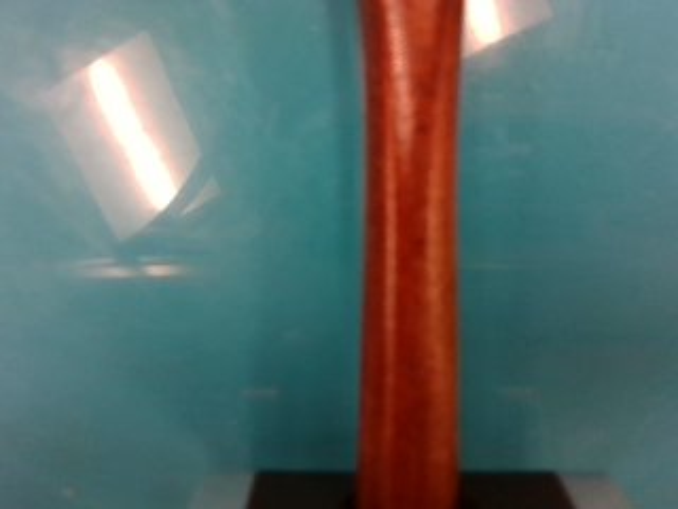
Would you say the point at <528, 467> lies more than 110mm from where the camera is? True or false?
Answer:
False
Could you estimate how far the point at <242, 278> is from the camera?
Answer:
Relative to the camera, the point at <242, 278> sits at a depth of 68mm.
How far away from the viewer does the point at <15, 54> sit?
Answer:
From the look of it, the point at <15, 54> is 66mm from the camera.
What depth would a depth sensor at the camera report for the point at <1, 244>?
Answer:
The camera's distance to the point at <1, 244> comes out to 68mm.
